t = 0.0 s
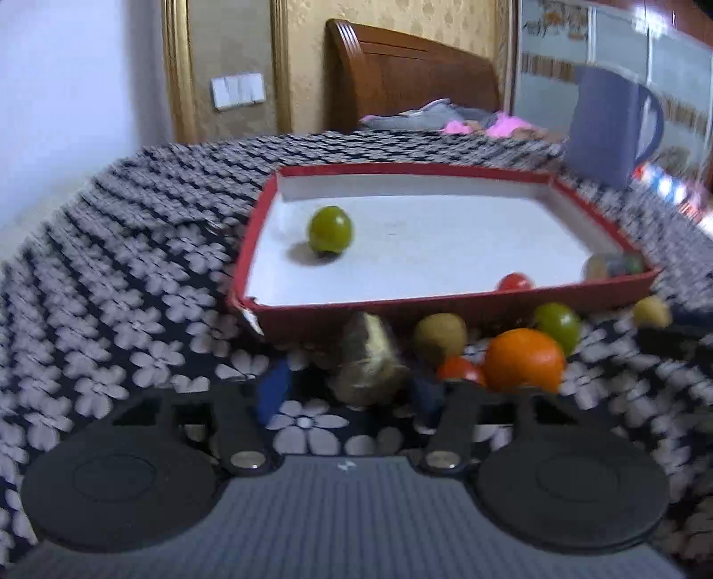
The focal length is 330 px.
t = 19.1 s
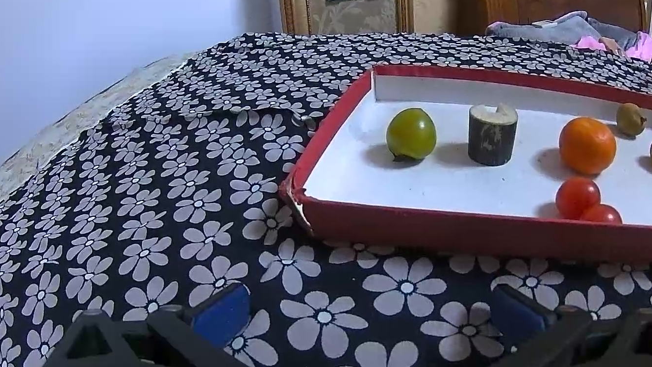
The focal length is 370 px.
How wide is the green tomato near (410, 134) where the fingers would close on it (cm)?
3.4 cm.
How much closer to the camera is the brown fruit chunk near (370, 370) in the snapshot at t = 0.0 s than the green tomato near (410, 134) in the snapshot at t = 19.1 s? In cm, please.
10.1 cm.
